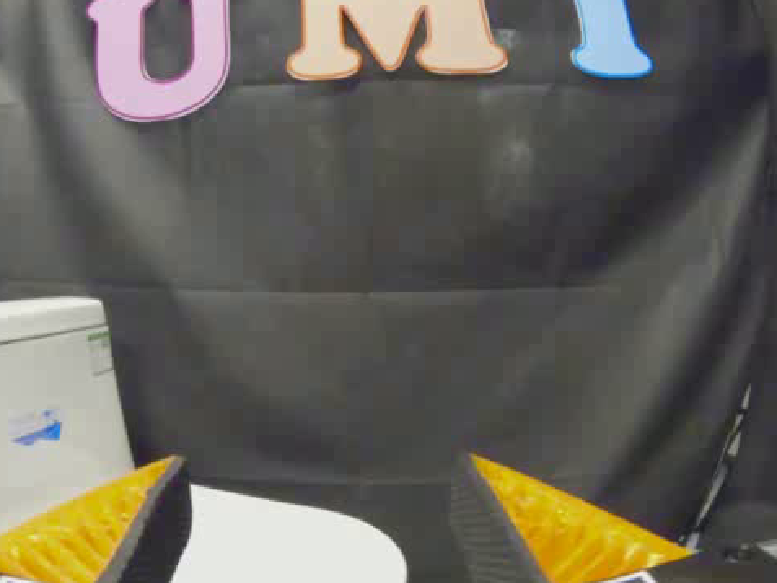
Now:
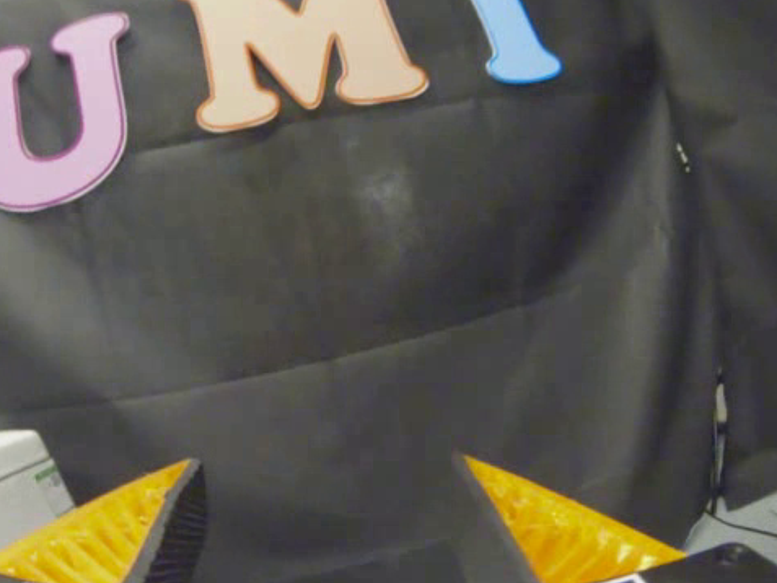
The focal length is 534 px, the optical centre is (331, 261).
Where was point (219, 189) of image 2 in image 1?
[299, 128]
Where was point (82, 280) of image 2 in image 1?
[171, 190]
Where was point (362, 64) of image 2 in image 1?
[445, 37]
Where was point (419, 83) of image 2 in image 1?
[498, 62]
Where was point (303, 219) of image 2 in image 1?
[368, 167]
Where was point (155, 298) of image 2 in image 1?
[227, 214]
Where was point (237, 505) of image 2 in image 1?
[256, 406]
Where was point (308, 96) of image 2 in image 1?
[389, 59]
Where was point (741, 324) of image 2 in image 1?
[772, 362]
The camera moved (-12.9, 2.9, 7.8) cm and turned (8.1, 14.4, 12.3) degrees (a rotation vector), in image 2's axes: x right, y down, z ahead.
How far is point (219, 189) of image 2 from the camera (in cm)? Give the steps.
Match in image 1: (299, 128)
Lens distortion: too large to triangulate
Estimated depth ≈ 68.7 cm
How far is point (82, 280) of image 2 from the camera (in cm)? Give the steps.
Match in image 1: (171, 190)
Lens distortion: too large to triangulate
Estimated depth ≈ 64.8 cm
